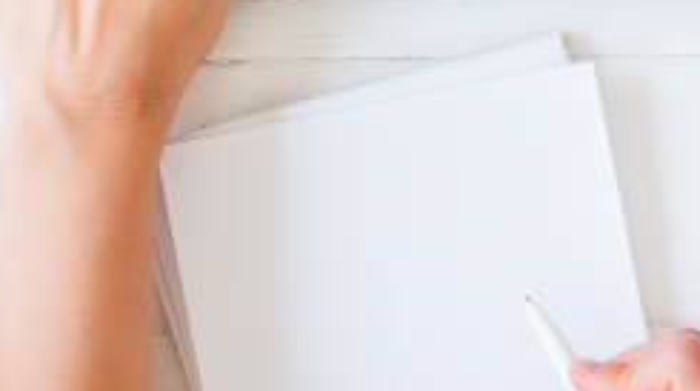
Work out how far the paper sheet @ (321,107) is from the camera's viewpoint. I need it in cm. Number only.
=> 47.3
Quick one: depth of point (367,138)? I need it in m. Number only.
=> 0.469
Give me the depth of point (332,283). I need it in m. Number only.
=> 0.468
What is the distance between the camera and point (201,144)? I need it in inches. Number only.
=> 18.4
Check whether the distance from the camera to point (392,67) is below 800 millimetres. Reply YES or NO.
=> YES.
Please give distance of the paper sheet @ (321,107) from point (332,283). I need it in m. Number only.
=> 0.058
